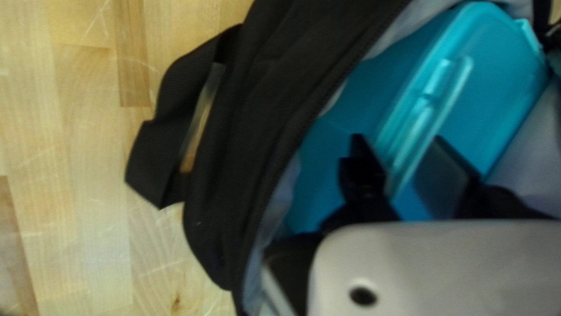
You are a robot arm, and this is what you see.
Measured in 3D, the distance from point (x=37, y=207) to point (x=443, y=228) is two hundred five millimetres.
From the viewpoint of this photo, point (x=28, y=235) is one hundred eighty millimetres away.
Along the camera's viewing axis, point (x=100, y=215) is one hundred ninety-six millimetres out.
Point (x=37, y=207) appears at a camera distance of one hundred seventy-six millimetres.
